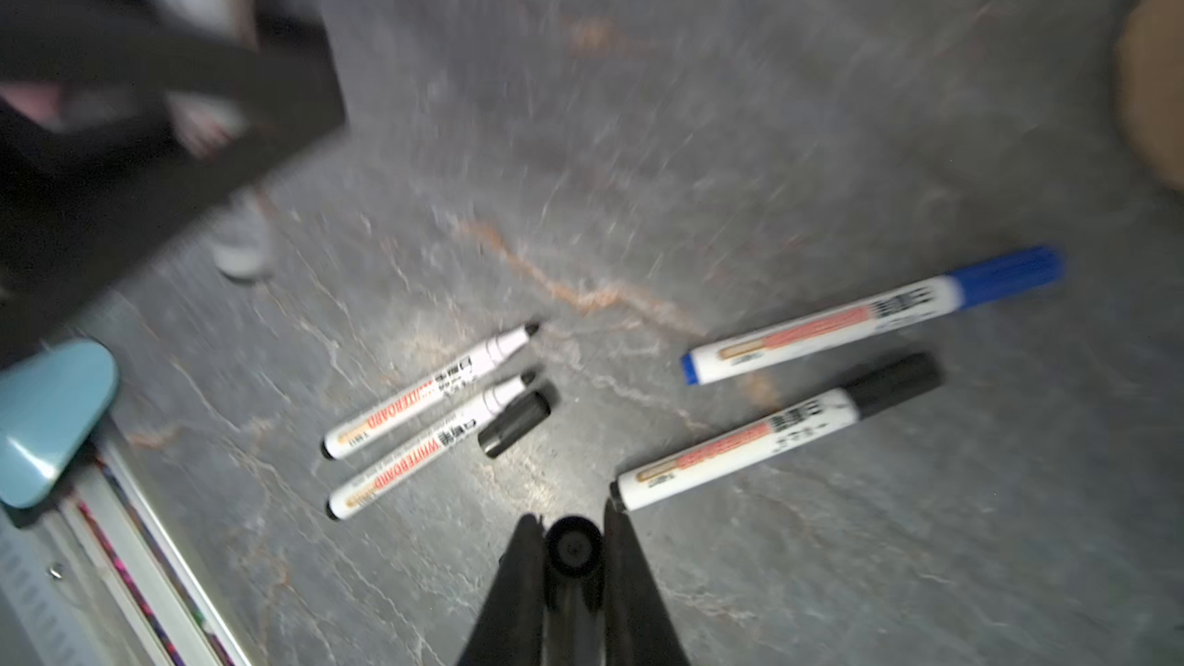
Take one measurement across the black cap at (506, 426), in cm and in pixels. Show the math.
Actual size ≈ 3.8 cm
Opposite edges: (481, 447), (545, 397)
Size in pixels = √((545 - 481)² + (447 - 397)²) = 81 px
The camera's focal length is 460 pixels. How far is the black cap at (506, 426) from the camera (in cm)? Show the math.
Distance = focal length × actual size / size in pixels = 460 × 3.8 / 81 = 21.6 cm
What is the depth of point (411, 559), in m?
0.232
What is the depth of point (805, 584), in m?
0.194
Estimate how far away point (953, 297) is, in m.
0.172
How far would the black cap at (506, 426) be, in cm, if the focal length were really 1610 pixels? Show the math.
Distance = focal length × actual size / size in pixels = 1610 × 3.8 / 81 = 75.5 cm
